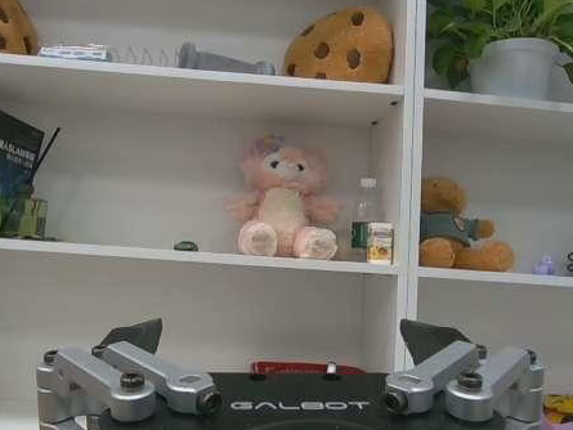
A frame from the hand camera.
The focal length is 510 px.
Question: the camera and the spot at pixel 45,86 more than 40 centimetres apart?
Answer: yes

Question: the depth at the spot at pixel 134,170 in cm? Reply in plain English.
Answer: Estimated at 114.4 centimetres.

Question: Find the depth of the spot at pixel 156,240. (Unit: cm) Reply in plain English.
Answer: The depth is 113.5 centimetres.

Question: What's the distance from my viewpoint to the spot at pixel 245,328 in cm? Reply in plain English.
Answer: I'd estimate 113.6 centimetres.

